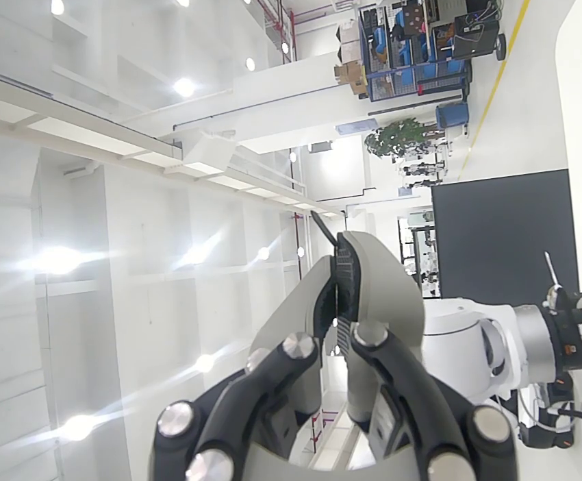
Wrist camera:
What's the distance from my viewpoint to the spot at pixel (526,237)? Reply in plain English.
The depth is 151 cm.
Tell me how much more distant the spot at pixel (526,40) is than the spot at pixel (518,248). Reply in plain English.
Roughly 99 cm.
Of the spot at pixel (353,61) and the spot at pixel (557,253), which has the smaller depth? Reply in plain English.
The spot at pixel (557,253).
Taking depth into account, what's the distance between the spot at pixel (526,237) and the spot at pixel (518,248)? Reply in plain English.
I'd say 7 cm.
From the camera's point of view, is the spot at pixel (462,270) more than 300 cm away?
No.
